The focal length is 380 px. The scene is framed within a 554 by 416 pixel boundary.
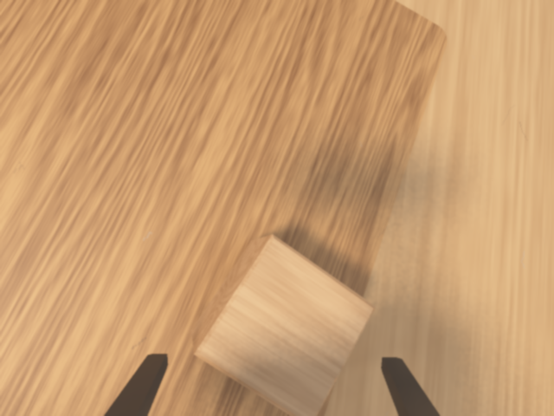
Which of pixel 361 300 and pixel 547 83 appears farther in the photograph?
pixel 547 83

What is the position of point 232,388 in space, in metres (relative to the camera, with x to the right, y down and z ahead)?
(-0.019, 0.077, 0.161)

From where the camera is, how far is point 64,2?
166 mm

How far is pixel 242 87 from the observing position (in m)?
0.181

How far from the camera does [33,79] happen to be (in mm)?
159

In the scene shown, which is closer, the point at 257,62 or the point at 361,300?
the point at 361,300

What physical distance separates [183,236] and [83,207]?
1.67 inches

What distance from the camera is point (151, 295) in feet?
0.520

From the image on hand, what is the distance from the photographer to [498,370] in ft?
0.639

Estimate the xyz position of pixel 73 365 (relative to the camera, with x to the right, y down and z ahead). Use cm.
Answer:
(-8.0, 6.2, 14.8)

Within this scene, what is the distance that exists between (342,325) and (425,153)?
115 mm

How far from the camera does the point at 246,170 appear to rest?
175 millimetres

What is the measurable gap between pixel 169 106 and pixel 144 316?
9.2cm

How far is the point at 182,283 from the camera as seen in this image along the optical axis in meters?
0.162

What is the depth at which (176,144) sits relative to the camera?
0.556 ft

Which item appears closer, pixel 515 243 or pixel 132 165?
pixel 132 165

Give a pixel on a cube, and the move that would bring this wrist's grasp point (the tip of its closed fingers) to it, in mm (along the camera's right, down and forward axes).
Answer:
(281, 327), offset (2, -8, 8)

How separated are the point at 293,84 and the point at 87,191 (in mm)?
106
